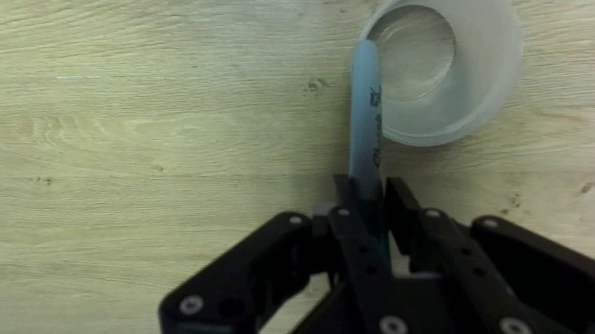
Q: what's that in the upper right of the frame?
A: translucent white plastic cup
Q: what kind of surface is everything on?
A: light wood-look tabletop
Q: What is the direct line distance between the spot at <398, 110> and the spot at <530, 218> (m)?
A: 0.203
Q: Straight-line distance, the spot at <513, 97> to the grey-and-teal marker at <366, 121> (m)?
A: 0.229
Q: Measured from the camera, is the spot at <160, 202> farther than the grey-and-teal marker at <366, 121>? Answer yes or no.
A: yes
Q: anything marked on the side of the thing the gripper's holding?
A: dark handwriting-like lettering
